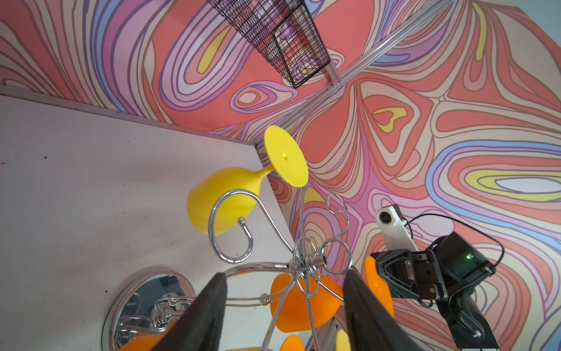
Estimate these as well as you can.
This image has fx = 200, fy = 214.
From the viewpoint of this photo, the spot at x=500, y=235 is 56.1 cm away.
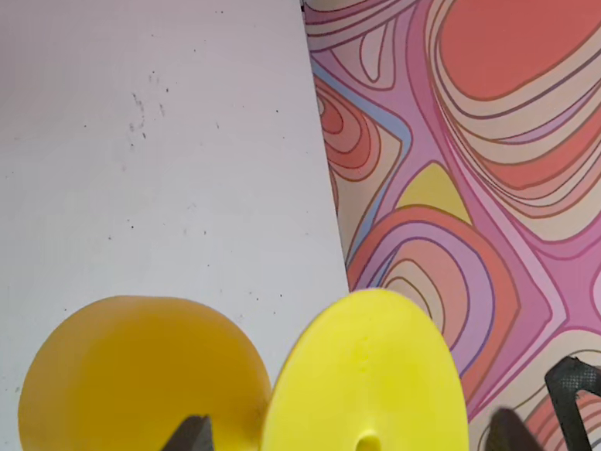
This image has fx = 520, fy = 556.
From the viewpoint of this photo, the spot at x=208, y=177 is 56.9 cm away.
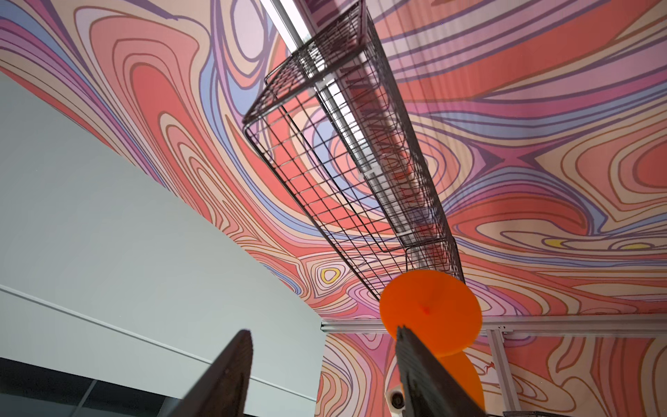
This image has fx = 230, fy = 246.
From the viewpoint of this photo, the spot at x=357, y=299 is 77.0 cm away.
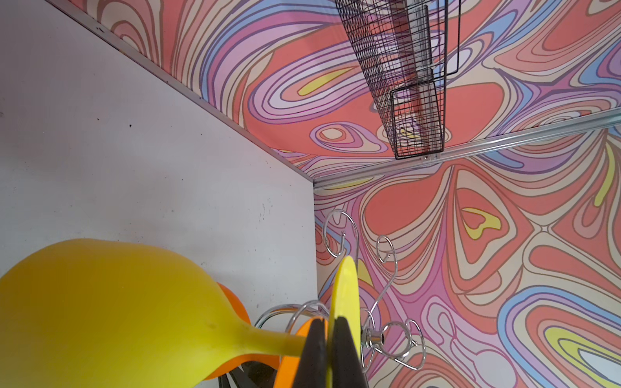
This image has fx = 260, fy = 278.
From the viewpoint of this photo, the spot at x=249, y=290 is 60.9 cm away.
